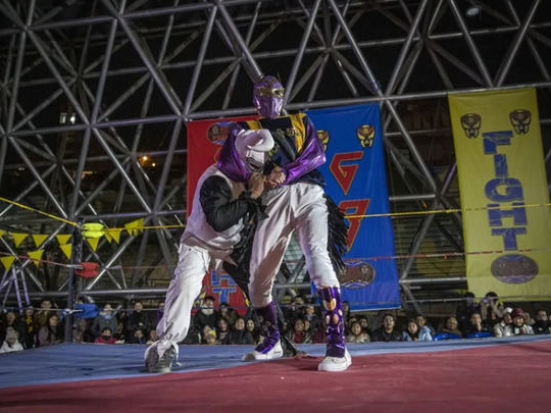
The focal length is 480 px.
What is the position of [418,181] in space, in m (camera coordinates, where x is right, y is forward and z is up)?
(2.49, 8.32, 0.44)

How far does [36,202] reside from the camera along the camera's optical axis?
9398 millimetres

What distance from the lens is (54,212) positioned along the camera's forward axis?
8317mm

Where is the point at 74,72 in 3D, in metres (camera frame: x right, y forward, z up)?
(-3.54, 8.35, 2.36)

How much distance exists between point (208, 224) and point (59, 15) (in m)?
7.80

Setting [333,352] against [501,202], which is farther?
[501,202]

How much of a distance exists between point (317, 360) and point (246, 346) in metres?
1.58

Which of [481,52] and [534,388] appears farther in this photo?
[481,52]

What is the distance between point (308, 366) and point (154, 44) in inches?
319

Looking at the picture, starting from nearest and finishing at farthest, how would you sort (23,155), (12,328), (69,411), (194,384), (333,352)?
(69,411)
(194,384)
(333,352)
(12,328)
(23,155)

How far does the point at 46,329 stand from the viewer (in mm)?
5523

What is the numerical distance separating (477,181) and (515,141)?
2.22 feet

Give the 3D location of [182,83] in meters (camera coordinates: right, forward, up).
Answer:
(-1.67, 8.51, 2.21)

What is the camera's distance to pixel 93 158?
347 inches

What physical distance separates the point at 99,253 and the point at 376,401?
28.3 feet

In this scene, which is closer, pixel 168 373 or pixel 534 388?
pixel 534 388

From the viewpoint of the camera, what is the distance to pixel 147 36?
858 cm

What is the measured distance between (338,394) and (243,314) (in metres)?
4.91

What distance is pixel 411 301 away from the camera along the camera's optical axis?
6160 millimetres

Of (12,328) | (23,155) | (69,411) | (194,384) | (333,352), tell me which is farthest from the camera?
(23,155)

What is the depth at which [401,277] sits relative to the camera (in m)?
6.41

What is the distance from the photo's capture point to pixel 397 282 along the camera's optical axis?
529 cm

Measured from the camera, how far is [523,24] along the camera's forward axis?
20.9 feet
